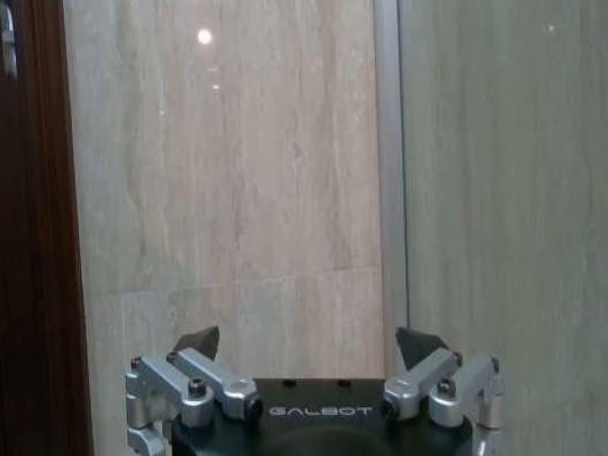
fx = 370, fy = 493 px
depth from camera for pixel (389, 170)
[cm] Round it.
Looks like 60 cm.
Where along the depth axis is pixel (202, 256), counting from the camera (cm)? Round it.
Looks like 59 cm.
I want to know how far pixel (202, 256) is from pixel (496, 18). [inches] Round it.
Estimated: 18 in.
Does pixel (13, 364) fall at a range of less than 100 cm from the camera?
Yes
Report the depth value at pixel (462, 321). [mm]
Roughly 483 mm from the viewpoint.
